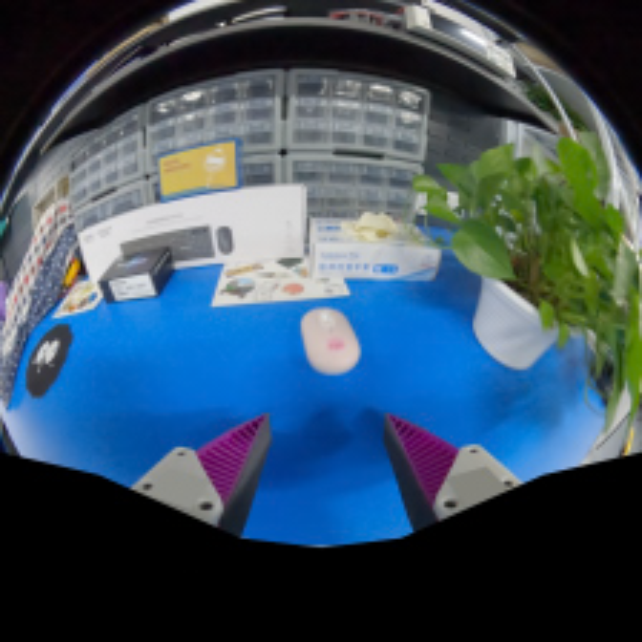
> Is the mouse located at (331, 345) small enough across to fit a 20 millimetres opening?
no
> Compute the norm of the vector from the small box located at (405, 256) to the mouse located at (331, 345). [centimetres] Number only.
23
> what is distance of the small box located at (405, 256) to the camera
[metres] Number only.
0.39
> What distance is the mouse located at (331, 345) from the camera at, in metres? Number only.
0.26
